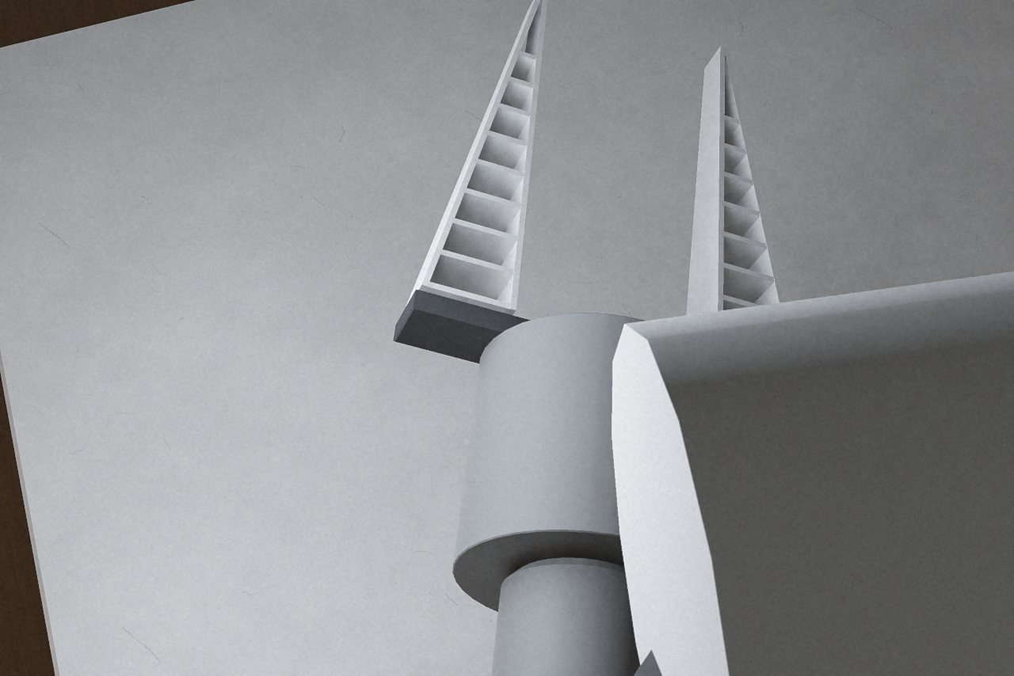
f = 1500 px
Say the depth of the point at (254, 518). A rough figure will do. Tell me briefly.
About 0.57 m.
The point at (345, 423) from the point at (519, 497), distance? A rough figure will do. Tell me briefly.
Roughly 0.24 m.
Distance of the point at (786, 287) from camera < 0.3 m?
No
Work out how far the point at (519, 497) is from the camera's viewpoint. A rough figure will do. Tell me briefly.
Depth: 0.36 m.
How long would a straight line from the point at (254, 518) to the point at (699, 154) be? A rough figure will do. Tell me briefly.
The distance is about 0.22 m.
